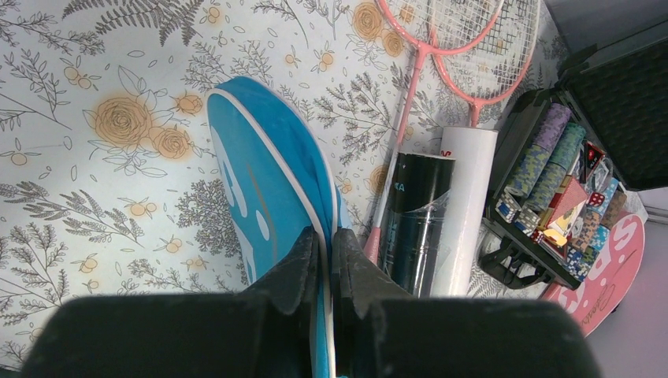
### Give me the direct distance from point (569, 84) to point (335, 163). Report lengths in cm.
35.2 centimeters

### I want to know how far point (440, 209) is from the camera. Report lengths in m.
0.390 meters

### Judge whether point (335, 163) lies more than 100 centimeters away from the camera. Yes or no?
no

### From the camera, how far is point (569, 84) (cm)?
46.3 centimeters

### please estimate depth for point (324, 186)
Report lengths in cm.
13.9 centimeters

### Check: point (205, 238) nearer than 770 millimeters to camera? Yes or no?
yes

